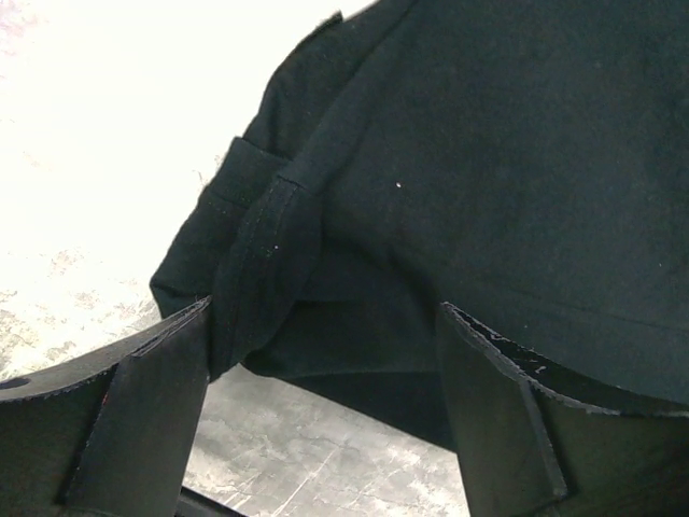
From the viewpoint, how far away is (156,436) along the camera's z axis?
0.10 meters

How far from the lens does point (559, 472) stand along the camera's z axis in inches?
2.54

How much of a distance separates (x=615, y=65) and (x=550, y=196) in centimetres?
5.5

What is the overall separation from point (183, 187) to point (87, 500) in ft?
0.35

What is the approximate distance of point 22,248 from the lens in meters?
0.15

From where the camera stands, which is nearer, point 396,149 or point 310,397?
point 396,149

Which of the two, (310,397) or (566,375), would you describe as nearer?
(566,375)

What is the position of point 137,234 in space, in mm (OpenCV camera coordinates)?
(-77, -10, 158)

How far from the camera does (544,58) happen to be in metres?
0.16

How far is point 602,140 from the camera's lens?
0.553ft

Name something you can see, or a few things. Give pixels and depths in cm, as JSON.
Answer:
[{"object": "black t-shirt", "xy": [517, 162], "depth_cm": 16.6}]

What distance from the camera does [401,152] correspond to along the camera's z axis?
0.526ft

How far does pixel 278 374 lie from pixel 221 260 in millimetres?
52

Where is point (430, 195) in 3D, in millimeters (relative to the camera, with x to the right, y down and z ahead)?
(34, -26, 164)

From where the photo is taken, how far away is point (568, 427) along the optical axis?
0.06m

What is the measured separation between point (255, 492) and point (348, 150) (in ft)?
0.52

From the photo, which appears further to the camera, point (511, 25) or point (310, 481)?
point (310, 481)

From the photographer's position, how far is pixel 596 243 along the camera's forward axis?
0.18m
